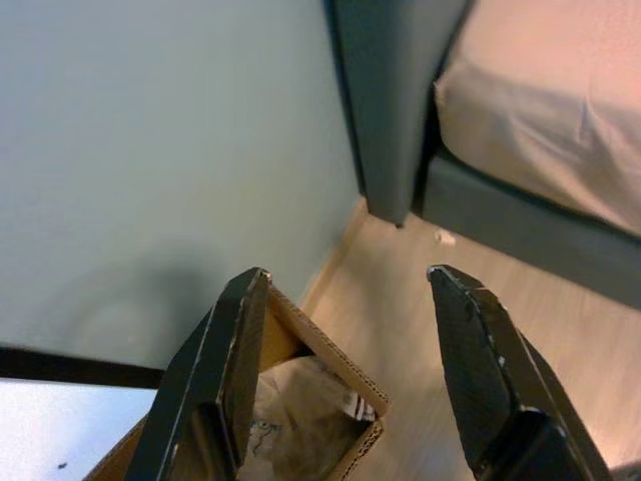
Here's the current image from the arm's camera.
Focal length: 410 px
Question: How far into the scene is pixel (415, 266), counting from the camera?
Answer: 798mm

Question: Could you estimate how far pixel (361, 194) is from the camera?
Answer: 794mm

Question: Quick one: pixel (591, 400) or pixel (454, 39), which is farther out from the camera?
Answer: Pixel (591, 400)

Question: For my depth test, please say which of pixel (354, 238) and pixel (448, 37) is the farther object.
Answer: Pixel (354, 238)

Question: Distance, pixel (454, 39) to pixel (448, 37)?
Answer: 15mm

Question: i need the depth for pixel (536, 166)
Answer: 471mm

